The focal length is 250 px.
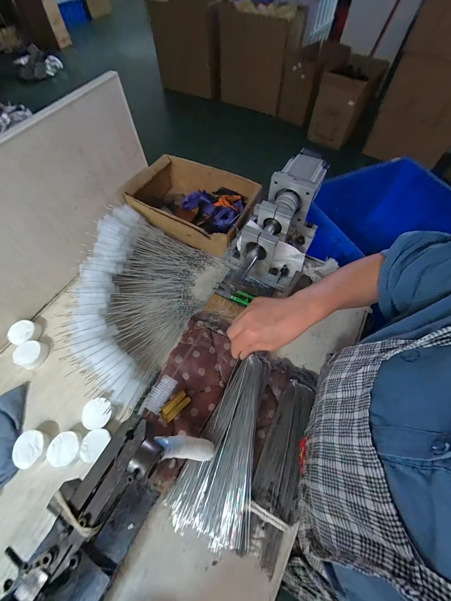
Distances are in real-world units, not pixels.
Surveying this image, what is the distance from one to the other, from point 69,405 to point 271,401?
1.177 ft

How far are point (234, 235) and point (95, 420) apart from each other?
422mm

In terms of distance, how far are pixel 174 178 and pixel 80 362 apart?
0.542 meters

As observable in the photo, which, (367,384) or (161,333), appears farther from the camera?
(161,333)

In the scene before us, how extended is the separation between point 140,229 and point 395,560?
0.595 metres

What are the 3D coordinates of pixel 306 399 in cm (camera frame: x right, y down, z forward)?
(14.2, 17.1, 42.9)

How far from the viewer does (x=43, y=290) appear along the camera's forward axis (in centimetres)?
52.2

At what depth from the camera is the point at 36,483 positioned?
1.263 feet

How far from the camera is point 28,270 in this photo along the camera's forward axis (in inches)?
18.92

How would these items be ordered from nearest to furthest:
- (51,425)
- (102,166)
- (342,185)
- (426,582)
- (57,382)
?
(426,582) < (51,425) < (57,382) < (102,166) < (342,185)

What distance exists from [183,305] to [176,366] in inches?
6.08

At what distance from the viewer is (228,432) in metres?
0.384

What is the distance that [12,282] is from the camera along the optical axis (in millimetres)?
462

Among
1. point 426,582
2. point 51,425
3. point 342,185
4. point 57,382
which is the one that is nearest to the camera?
point 426,582

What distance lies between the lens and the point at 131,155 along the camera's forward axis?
22.43 inches

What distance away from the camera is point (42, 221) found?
462 mm

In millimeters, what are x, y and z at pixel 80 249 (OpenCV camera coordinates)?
(-315, -111, 535)

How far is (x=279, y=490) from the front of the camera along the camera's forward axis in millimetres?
371

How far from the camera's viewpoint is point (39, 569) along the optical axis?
227 millimetres

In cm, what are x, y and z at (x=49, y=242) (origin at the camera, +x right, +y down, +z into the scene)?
(-34.8, -11.5, 48.8)

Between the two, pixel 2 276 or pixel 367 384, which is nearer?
pixel 367 384

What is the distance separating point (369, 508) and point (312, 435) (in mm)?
102

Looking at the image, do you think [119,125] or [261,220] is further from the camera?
[119,125]
